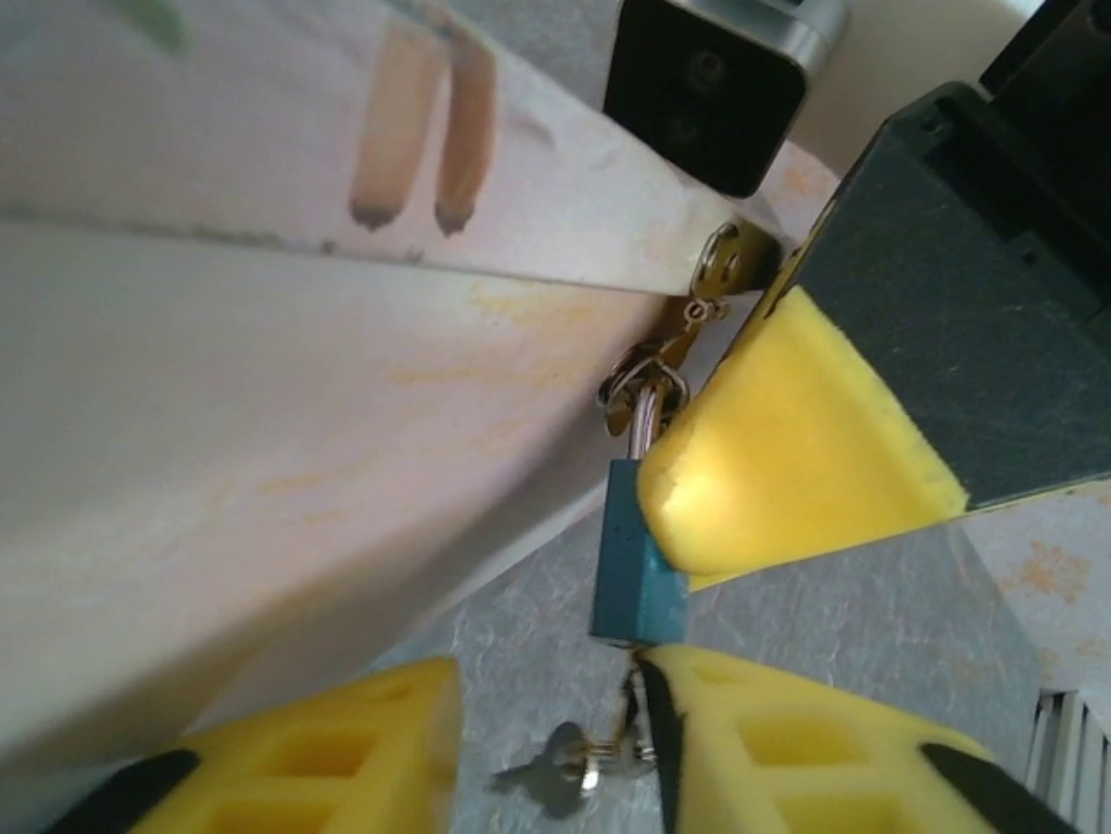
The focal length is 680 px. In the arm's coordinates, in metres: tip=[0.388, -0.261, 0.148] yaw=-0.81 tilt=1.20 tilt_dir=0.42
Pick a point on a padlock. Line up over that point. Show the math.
Padlock: pixel (637, 589)
Spot straight below the gripper: (555, 671)
Gap right in the picture ≈ 0.002 m
Gap up in the picture ≈ 0.008 m
Picture right, in the arm's axes = (cos(yaw), sin(yaw)) = (cos(-0.81), sin(-0.81)) = (0.689, -0.724)
Picture up, in the arm's axes = (-sin(yaw), cos(yaw)) = (0.724, 0.689)
Move = gap right × picture right + gap up × picture up = 0.002 × (0.689, -0.724) + 0.008 × (0.724, 0.689) = (0.007, 0.004) m
New position = tip + move = (0.388, -0.261) + (0.007, 0.004) = (0.395, -0.257) m
Distance to move = √(0.007² + 0.004²) = 0.008 m
Lined up before moving (within 0.02 m)? 0.008 < 0.02, so yes
